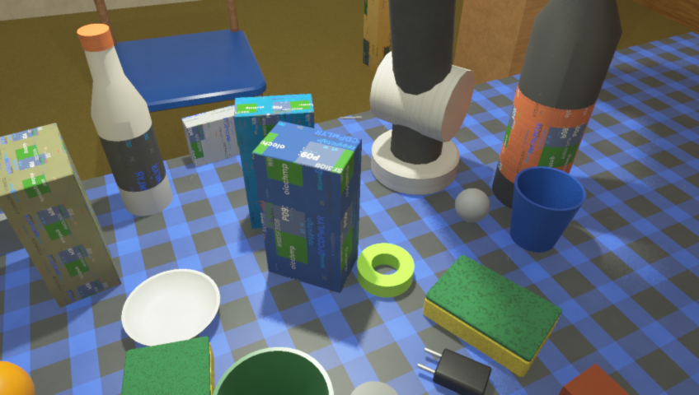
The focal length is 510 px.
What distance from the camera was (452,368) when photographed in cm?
47.0

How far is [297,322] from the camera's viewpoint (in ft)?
1.735

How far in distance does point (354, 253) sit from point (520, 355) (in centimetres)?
20.4

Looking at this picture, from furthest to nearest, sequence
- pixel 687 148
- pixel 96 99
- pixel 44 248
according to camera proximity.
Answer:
pixel 687 148
pixel 96 99
pixel 44 248

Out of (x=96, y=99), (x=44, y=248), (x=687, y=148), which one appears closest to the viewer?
(x=44, y=248)

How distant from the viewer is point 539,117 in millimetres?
573

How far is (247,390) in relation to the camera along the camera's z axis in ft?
1.350

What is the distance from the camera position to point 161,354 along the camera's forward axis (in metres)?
0.463

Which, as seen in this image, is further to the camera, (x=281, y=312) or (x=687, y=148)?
(x=687, y=148)

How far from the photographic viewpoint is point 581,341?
0.516m

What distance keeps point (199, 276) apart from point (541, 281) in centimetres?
37.8

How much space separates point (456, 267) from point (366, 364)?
0.462 ft

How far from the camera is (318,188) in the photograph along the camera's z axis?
46.8cm

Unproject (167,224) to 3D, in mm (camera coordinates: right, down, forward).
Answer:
(-226, 33, 635)

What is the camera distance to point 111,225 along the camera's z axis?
24.88 inches

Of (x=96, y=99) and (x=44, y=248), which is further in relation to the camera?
(x=96, y=99)

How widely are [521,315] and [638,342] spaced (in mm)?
129

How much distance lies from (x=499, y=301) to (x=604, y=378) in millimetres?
111

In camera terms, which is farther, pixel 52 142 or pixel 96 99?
pixel 96 99

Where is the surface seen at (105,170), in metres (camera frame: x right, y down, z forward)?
(-0.889, -0.097, 1.855)

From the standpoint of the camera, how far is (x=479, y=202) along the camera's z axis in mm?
616

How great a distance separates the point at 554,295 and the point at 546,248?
6.5 cm

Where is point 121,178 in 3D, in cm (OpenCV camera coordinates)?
(-27.1, -2.3, 60.7)
